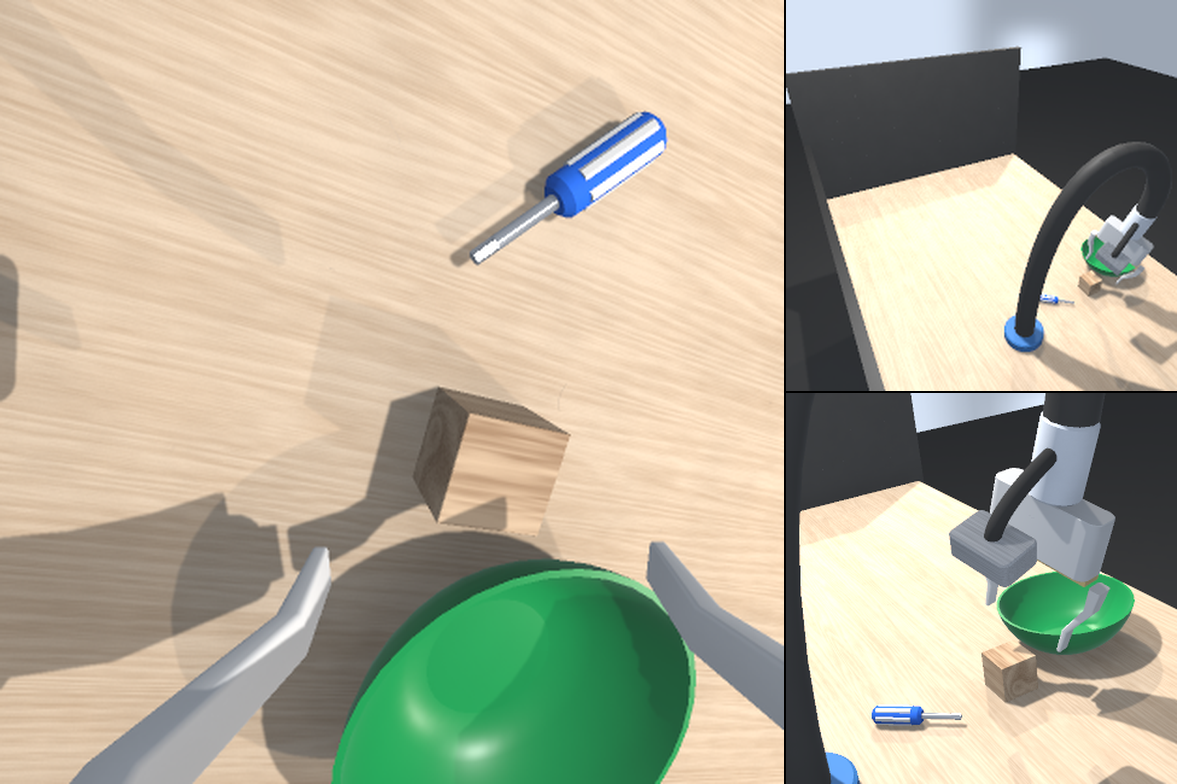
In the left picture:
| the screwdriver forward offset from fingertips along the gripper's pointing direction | 78 mm. |
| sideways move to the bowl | Right 24 mm. |
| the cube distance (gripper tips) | 41 mm. |
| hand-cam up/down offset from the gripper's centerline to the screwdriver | Up 106 mm. |
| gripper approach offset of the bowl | 74 mm. |
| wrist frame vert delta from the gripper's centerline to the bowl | Down 141 mm. |
